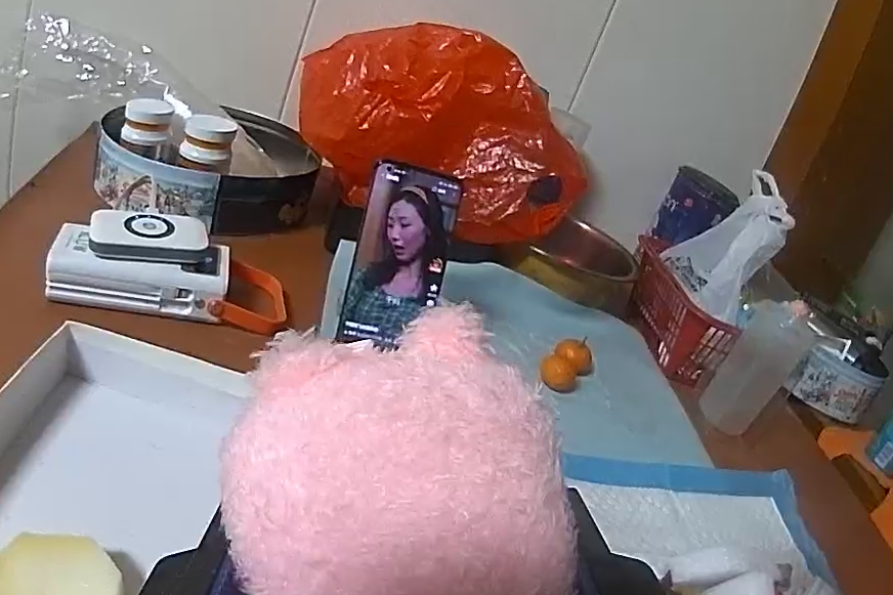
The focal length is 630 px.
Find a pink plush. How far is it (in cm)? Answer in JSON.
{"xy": [394, 503], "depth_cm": 8.4}
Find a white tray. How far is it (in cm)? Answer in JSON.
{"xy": [103, 433], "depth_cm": 36.0}
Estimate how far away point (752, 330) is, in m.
0.573
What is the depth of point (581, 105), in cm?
85.1
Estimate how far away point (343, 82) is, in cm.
63.7
